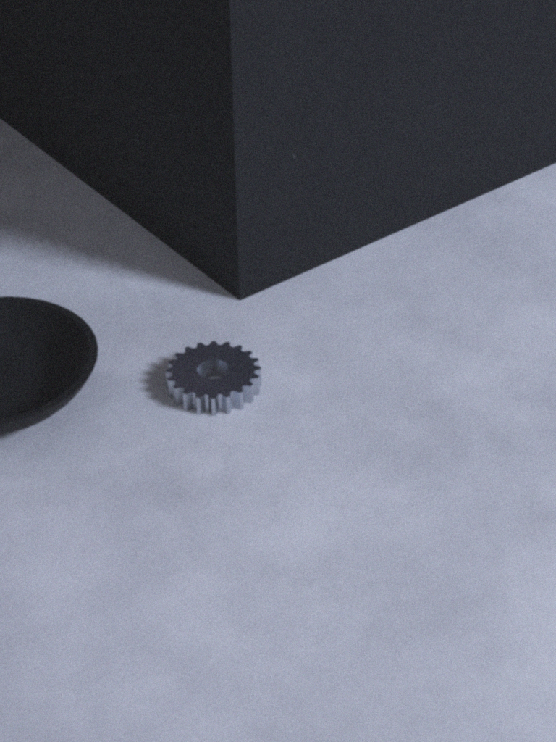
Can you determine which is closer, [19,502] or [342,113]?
[19,502]

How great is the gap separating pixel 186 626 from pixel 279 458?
84 mm

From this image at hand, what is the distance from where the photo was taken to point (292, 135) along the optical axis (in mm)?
552

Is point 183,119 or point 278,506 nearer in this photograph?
point 278,506

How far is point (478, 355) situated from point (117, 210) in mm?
185

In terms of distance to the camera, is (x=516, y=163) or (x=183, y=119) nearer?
(x=183, y=119)

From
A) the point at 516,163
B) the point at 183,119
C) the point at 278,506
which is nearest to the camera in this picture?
the point at 278,506

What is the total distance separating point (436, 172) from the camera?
61.5cm

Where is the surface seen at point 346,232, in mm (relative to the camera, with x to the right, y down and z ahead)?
(29, -58, 598)

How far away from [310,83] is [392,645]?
0.23 m

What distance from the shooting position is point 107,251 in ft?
2.00

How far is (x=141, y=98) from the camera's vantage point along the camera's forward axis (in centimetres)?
58.0

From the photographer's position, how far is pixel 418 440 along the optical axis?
0.51 m

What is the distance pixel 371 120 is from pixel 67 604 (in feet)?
0.79

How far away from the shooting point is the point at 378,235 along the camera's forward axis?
0.61 m

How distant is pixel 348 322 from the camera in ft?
1.86

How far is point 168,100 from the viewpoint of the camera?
56.3 cm

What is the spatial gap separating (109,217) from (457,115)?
15.8cm

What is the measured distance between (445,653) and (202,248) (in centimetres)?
22.4

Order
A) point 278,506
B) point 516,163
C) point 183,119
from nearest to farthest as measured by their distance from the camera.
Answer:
point 278,506 → point 183,119 → point 516,163

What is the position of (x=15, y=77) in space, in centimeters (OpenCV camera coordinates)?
(-12.4, -13.9, 67.3)

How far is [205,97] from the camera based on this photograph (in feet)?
1.77

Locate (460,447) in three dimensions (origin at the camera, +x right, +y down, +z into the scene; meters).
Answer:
(0.065, 0.027, 0.504)
